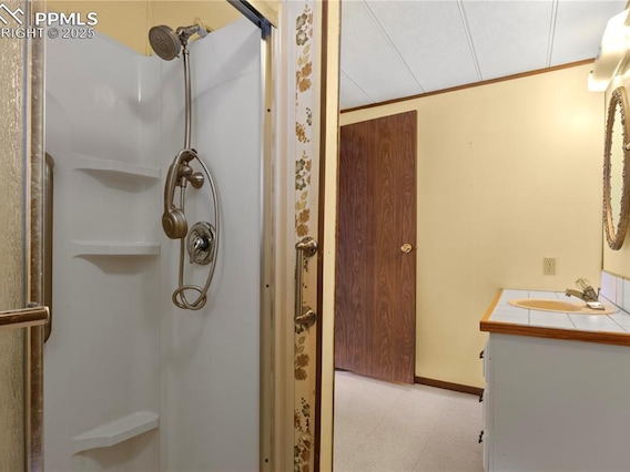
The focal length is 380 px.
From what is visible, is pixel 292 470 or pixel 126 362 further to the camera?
pixel 126 362

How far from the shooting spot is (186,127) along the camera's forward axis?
1.35 meters

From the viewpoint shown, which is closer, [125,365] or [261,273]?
[261,273]

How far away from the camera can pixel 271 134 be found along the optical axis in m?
1.16

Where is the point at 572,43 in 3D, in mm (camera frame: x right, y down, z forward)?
(1498, -1118, 2188)

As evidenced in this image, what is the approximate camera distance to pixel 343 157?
316 cm

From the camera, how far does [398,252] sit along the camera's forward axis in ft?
9.62

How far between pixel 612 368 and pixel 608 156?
4.37 ft

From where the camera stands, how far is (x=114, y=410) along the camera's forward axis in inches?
57.3

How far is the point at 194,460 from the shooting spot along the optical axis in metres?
1.39

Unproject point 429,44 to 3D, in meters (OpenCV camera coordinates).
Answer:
(0.67, -1.12, 2.21)

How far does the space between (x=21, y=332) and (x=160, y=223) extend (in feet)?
3.29

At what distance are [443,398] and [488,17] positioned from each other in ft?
7.83

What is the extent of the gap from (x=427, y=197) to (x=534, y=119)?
860 millimetres

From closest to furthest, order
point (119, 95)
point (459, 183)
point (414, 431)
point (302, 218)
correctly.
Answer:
point (302, 218) < point (119, 95) < point (414, 431) < point (459, 183)

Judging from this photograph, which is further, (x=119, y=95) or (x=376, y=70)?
(x=376, y=70)

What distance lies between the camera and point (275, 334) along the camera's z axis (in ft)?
3.79

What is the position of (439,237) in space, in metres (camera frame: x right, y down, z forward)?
(0.94, 0.01, 2.85)

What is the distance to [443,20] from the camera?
1962 mm

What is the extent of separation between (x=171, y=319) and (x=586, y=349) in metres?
1.53

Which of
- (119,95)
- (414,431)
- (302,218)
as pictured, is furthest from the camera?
(414,431)

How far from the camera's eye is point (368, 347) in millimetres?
3003

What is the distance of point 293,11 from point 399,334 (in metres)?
2.38
